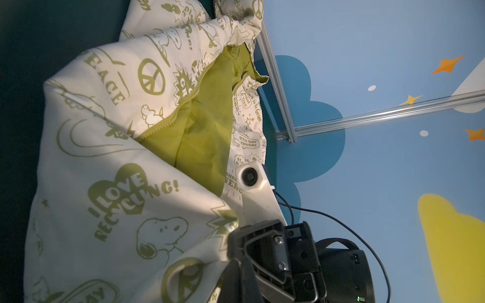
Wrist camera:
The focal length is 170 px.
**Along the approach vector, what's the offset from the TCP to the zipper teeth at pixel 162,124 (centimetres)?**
12.1 cm forward.

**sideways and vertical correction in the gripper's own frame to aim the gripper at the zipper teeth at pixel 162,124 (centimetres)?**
It's 8.0 cm left and 4.4 cm up.

